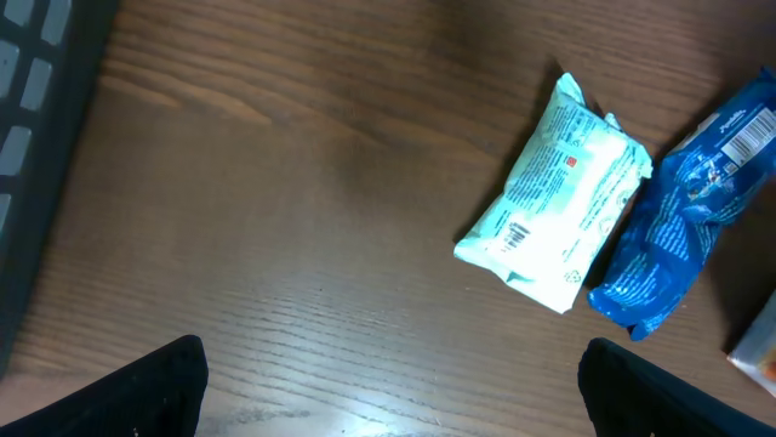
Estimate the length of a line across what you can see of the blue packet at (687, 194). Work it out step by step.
Physical size ~ 5.6 cm
Edges: (655, 171), (727, 224)
Size in the image = sqrt((727 - 655)**2 + (224 - 171)**2) = 89 px
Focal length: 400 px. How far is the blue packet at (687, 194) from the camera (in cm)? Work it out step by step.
Distance = focal length * physical size / size in the image = 400 * 5.6 / 89 = 25.2 cm
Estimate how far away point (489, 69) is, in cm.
26.6
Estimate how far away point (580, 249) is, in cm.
24.1
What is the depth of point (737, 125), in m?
0.24
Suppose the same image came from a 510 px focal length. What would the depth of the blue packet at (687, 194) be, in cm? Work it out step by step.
Distance = focal length * physical size / size in the image = 510 * 5.6 / 89 = 32.1 cm
